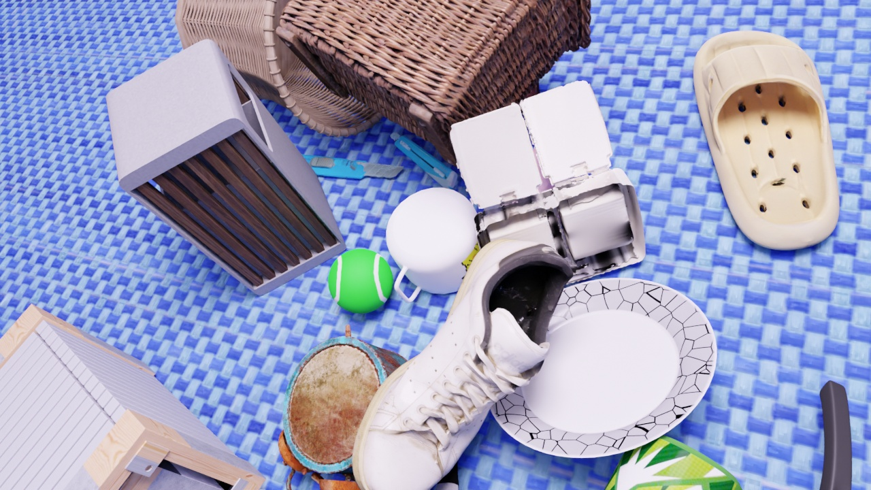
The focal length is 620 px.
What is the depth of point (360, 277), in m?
0.596
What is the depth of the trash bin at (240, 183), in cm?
63.1
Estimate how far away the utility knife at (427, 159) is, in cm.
71.5
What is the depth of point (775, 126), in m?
0.539
